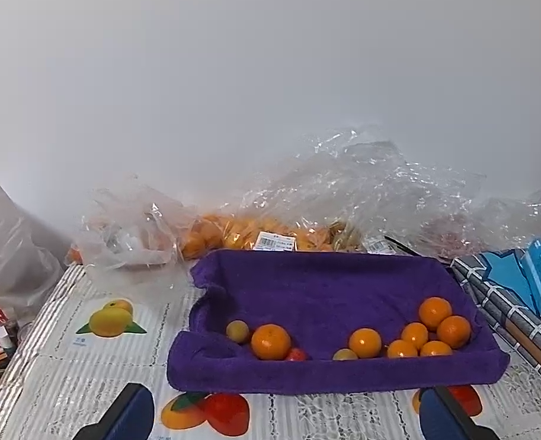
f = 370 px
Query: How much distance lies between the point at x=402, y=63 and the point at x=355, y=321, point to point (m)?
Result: 0.432
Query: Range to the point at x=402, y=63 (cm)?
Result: 55.3
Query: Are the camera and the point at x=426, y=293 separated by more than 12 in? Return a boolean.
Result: True
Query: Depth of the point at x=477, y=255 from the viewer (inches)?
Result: 19.3
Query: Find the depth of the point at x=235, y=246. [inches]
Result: 21.8
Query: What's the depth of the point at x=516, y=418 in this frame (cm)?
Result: 27.8
